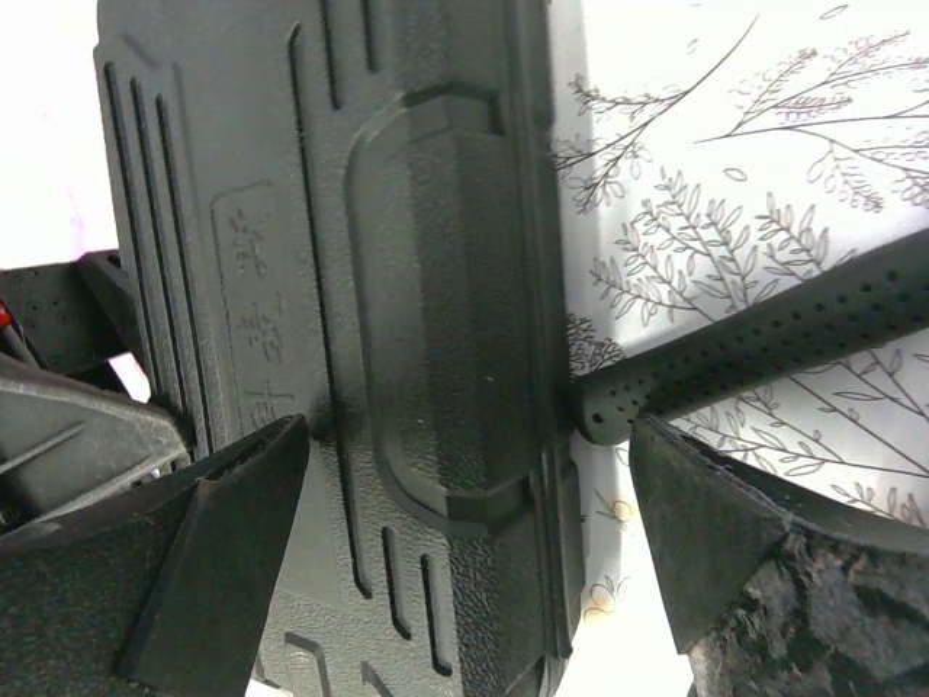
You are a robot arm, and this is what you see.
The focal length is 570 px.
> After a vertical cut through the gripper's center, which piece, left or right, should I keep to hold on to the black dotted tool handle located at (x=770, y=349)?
Right
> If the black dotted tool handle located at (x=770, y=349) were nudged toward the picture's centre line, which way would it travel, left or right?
Left
